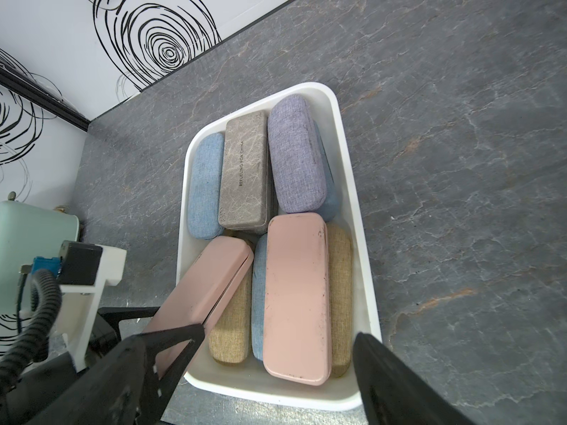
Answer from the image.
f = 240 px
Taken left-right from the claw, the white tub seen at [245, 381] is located 0.6 centimetres to the left.
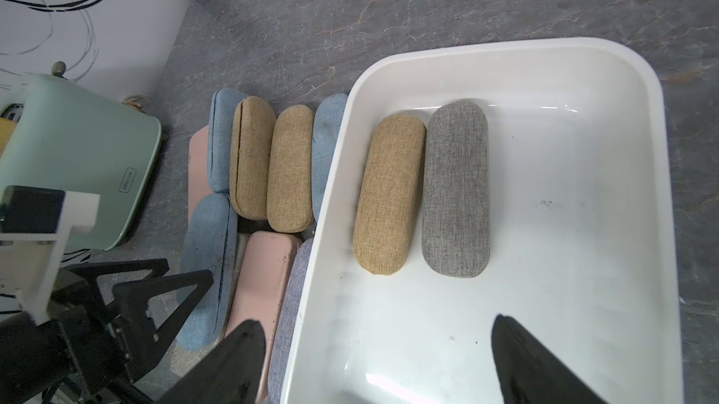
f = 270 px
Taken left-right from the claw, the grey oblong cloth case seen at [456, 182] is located 7.0 centimetres to the right.
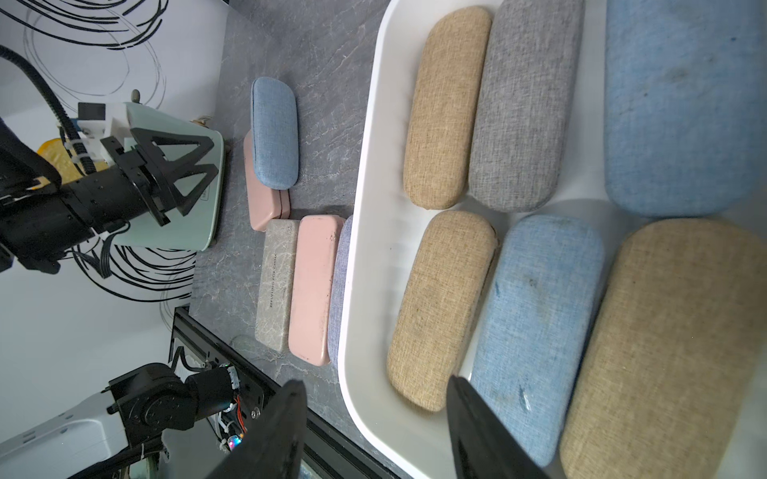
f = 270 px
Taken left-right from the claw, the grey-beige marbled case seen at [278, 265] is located 13.2 centimetres to the left.
